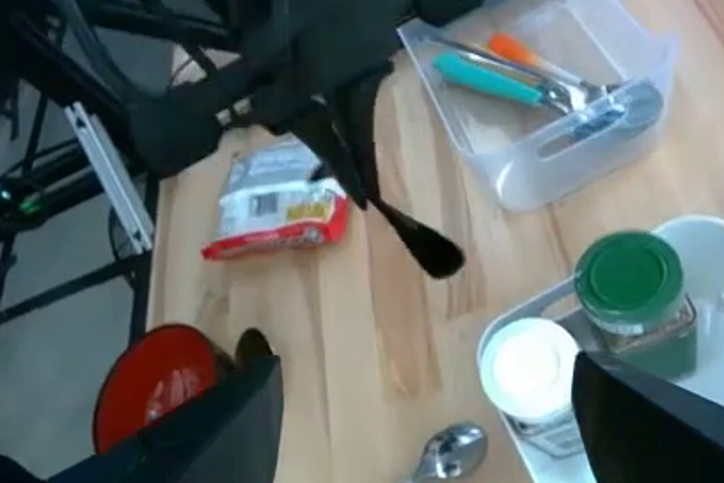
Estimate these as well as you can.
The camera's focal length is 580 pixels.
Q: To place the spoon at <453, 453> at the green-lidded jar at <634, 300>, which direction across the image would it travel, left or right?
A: Right.
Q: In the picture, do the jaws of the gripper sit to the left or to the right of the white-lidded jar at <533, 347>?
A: Left.
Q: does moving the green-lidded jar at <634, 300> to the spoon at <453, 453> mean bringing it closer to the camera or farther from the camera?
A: Farther.
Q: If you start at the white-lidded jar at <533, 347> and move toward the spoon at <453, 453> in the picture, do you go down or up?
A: Down.
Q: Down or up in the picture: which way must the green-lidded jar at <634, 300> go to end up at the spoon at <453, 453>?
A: Down.
